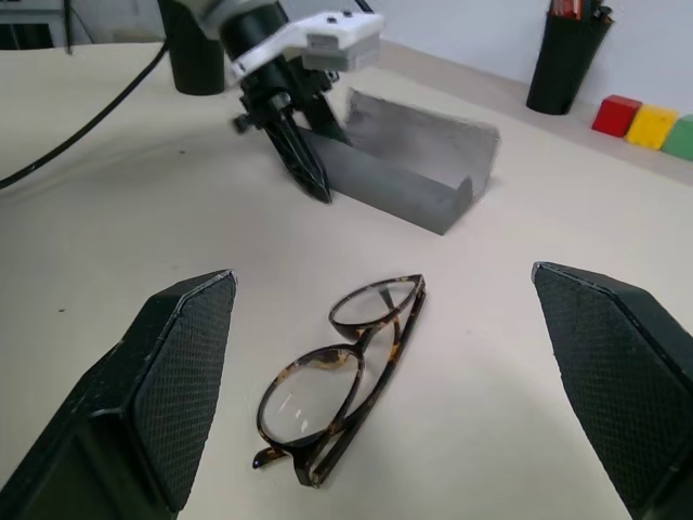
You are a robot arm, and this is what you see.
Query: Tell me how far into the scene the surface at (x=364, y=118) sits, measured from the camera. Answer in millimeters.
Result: 405 millimeters
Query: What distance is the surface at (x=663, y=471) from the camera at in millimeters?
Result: 61 millimeters
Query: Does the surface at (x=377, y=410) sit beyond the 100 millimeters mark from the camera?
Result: yep
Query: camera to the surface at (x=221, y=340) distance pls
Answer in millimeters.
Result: 91 millimeters
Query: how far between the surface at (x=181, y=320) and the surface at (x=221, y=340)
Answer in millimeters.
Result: 21 millimeters
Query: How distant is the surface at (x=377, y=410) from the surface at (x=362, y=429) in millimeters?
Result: 12 millimeters
